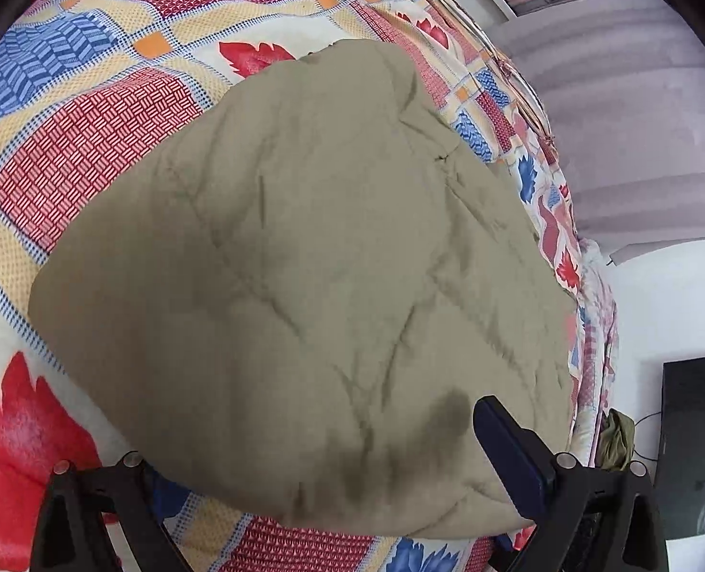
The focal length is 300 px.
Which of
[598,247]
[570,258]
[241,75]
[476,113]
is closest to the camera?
[241,75]

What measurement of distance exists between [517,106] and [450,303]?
686mm

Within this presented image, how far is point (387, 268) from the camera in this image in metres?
0.114

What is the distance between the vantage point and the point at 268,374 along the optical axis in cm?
8.0

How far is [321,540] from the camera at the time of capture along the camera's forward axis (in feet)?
0.378

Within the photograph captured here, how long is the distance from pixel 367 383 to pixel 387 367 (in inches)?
0.40

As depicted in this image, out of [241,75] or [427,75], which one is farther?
[427,75]

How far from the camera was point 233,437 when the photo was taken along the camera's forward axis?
7.1 cm

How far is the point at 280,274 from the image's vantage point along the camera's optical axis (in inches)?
3.51

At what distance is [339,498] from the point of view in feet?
0.273

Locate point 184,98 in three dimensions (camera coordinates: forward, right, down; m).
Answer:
(0.102, -0.077, -0.090)

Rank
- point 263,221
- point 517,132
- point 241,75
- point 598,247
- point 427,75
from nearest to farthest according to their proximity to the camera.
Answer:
1. point 263,221
2. point 241,75
3. point 427,75
4. point 517,132
5. point 598,247

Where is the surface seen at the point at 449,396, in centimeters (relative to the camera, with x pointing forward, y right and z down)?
(11.0, 4.0, 4.4)

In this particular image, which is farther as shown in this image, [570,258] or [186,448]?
[570,258]

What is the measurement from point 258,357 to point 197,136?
72mm

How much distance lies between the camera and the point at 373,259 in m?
0.112

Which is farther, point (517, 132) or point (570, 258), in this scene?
point (570, 258)

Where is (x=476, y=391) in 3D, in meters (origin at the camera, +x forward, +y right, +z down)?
(0.120, 0.057, 0.047)

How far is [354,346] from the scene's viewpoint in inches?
3.91

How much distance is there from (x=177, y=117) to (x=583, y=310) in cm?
105.6

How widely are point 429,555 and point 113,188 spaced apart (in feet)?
1.047

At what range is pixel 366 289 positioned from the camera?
0.351 feet

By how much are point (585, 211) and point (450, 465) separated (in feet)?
4.076
